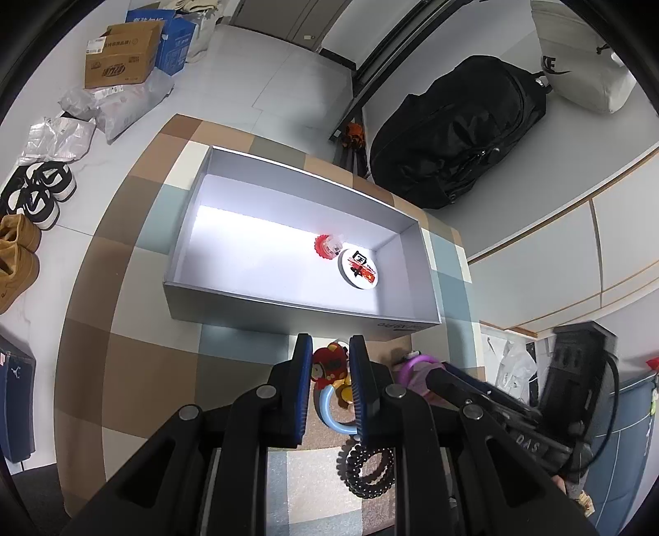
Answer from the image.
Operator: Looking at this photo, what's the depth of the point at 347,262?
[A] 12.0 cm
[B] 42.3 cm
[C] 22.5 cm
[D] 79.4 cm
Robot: C
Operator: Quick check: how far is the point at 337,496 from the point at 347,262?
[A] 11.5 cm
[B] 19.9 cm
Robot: B
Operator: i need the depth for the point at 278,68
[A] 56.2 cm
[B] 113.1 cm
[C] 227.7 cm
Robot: B
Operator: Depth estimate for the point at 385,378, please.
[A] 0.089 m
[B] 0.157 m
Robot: A
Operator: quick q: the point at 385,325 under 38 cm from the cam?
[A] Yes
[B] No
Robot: A
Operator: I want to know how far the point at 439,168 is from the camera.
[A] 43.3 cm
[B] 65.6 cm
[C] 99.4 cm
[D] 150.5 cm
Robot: A
